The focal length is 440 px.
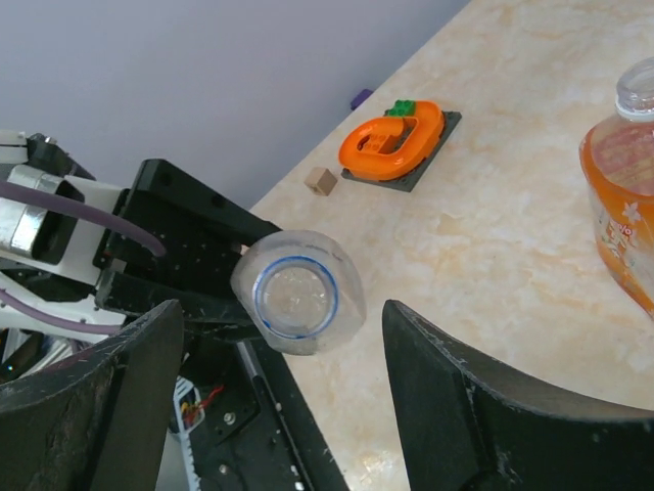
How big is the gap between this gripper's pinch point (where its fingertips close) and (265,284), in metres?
0.042

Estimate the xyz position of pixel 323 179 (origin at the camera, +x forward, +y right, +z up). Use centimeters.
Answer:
(64.2, -0.6, 9.5)

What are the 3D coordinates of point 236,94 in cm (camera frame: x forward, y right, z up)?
(70.8, -14.7, 24.4)

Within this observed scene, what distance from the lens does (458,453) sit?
0.085 m

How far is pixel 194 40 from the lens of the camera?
0.642m

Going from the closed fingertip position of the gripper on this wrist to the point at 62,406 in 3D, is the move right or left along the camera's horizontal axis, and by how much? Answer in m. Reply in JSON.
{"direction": "left", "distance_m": 0.027}

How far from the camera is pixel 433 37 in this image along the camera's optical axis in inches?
28.99

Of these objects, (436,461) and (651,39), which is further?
(651,39)

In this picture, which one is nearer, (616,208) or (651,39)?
(616,208)

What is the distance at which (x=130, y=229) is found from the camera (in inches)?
8.32

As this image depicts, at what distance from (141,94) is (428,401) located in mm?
675

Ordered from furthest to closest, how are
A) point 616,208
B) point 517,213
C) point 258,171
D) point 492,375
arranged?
point 258,171 > point 517,213 > point 616,208 > point 492,375

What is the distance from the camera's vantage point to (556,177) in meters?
0.460

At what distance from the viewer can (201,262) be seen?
0.262m

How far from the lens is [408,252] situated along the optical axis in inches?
20.11

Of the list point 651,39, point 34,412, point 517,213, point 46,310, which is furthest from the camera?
point 651,39

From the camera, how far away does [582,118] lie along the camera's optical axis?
19.05 inches

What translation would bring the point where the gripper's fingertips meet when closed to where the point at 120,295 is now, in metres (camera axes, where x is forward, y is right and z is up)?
(0.077, -0.095, -0.005)

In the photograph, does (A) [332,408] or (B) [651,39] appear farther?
(B) [651,39]

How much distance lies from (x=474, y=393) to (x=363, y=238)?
1.589ft

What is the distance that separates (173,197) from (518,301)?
31.6 centimetres

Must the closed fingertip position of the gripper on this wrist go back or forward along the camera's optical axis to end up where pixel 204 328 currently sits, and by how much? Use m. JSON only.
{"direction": "forward", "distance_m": 0.124}

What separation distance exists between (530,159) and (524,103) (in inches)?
3.66

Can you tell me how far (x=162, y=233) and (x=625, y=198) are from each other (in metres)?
0.258

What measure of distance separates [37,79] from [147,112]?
0.493 feet

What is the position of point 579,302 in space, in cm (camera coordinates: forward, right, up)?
(38.0, 20.9, -4.7)

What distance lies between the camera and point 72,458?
0.068 m
